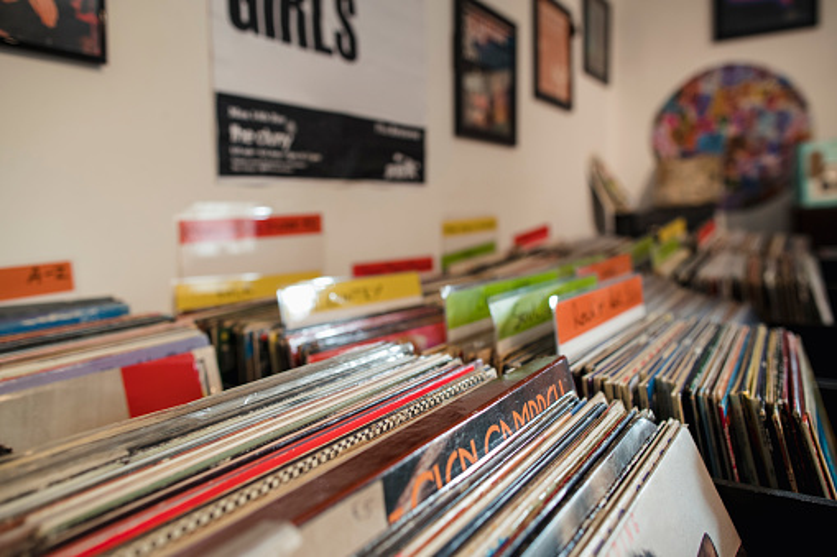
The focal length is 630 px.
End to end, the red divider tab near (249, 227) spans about 23 cm.
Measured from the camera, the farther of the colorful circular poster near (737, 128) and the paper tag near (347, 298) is the colorful circular poster.
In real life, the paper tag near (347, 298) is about 20 cm long.
